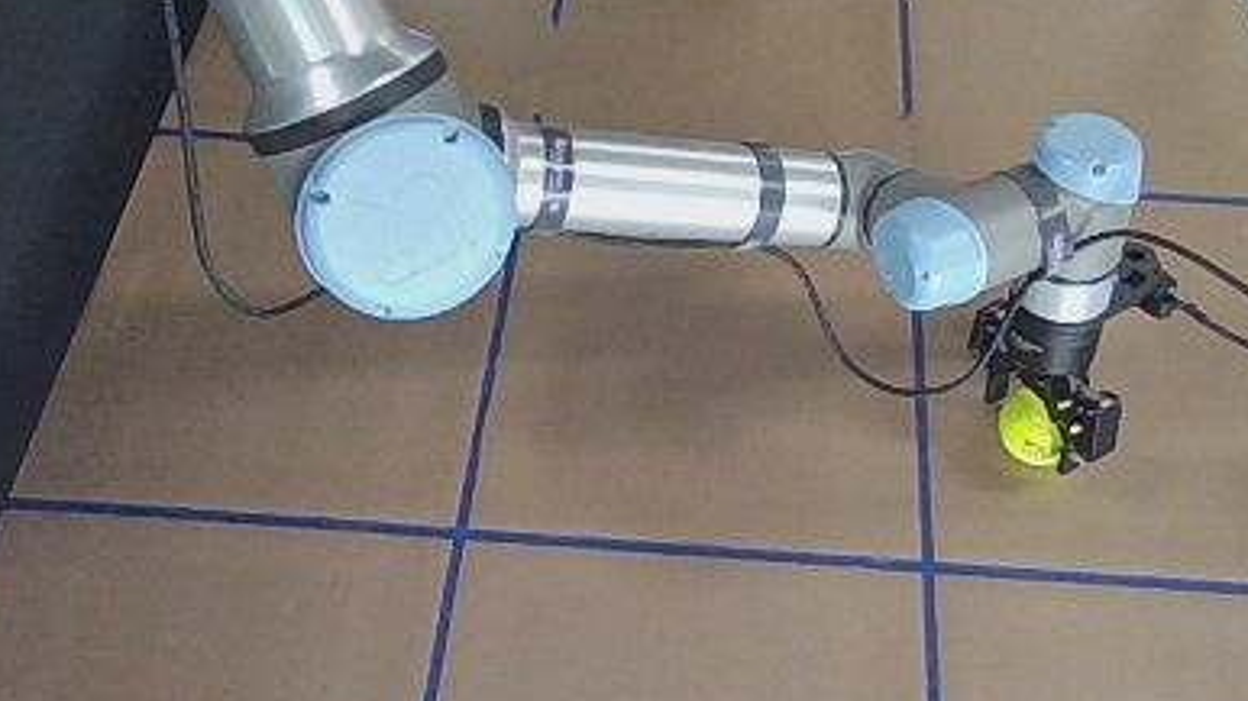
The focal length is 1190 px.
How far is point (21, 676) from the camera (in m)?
0.956
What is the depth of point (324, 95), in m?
0.620
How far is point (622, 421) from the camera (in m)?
1.084
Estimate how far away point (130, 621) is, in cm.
98.1
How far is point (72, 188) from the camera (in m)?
1.290
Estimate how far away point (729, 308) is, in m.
1.148
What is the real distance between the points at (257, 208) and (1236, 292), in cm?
97.7
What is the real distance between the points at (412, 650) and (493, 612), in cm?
7.0
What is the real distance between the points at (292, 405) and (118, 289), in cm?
22.6
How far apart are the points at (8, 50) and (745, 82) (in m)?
0.730
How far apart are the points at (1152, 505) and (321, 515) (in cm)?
72.0
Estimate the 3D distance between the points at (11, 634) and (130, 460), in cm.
16.1
